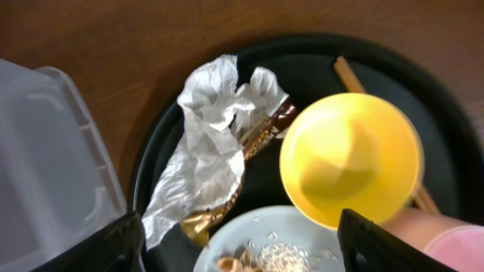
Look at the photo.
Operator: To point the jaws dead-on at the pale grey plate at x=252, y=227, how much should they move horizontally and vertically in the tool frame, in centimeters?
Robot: Move 1.1 centimeters right and 12.6 centimeters down.
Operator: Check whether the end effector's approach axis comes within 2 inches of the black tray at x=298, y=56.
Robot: Nope.
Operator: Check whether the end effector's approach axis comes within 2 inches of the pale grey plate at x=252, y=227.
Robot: Nope.
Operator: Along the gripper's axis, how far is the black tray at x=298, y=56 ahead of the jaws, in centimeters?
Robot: Still 19.2 centimeters.
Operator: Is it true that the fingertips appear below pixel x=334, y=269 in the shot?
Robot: Nope.
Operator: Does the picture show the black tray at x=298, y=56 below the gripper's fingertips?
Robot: Nope.
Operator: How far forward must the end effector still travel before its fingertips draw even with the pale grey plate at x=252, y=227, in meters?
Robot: 0.117 meters forward.
